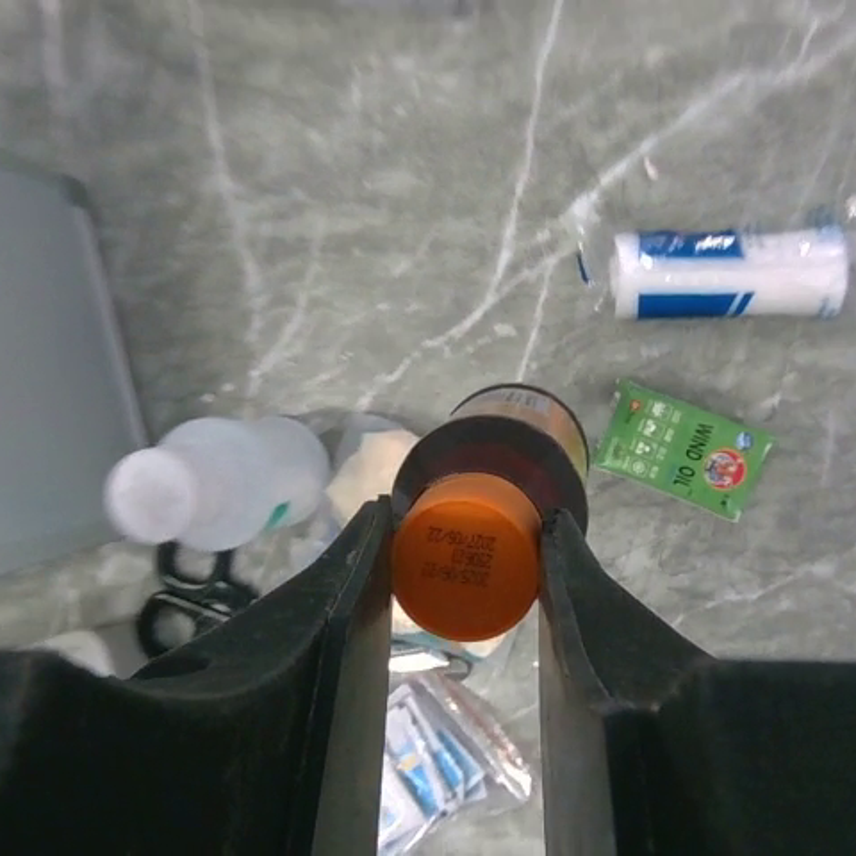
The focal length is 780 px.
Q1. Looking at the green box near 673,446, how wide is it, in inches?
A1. 1.3

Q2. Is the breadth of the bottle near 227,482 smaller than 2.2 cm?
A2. nope

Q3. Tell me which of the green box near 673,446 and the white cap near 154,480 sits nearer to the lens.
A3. white cap

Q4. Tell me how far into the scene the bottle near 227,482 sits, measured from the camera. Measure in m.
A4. 0.245

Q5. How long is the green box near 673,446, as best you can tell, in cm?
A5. 5.7

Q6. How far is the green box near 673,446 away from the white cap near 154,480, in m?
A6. 0.176

